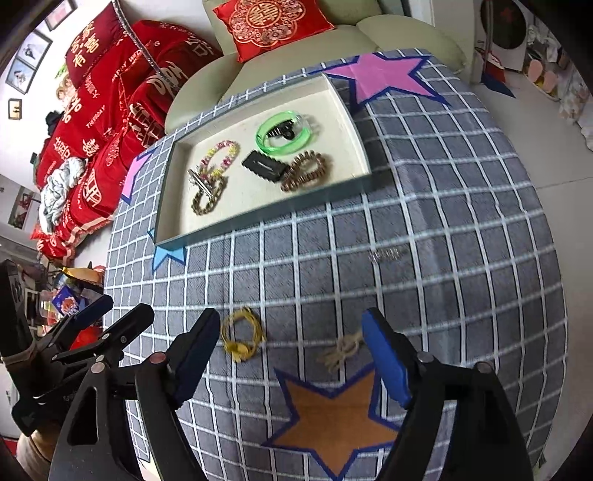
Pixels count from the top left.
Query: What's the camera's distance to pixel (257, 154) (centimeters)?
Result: 28.3 centimeters
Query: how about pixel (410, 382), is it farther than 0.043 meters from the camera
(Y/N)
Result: Y
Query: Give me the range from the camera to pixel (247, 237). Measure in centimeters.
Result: 26.3 centimeters
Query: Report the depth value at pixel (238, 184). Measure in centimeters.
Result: 28.8 centimeters
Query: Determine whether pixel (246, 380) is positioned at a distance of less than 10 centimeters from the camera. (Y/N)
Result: N
